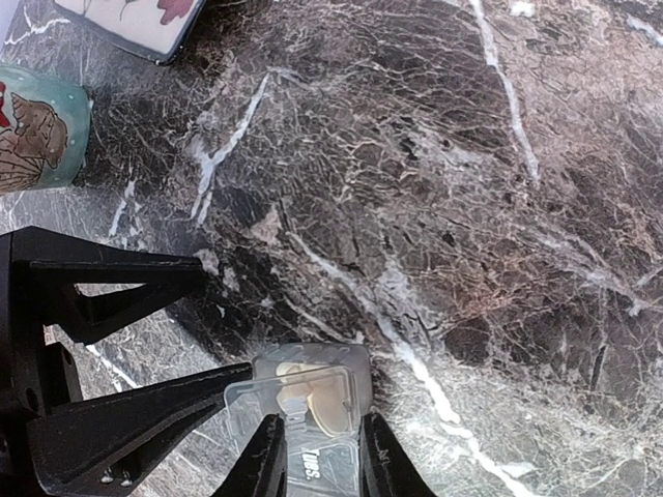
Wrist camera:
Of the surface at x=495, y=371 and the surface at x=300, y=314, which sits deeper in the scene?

The surface at x=300, y=314 is deeper.

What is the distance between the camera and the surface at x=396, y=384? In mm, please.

I'd estimate 121 mm.

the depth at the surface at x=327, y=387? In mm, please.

108 mm, roughly.

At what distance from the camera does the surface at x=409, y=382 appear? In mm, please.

It's roughly 119 mm from the lens.

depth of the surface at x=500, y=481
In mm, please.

Roughly 107 mm.

